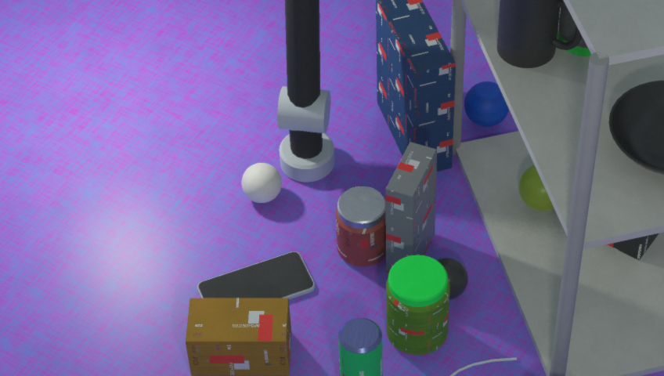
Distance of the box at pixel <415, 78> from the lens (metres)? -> 2.09 m
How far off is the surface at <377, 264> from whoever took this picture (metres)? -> 2.13 m
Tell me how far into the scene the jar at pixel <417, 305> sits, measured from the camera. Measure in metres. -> 1.95 m
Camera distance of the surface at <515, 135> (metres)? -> 2.27 m
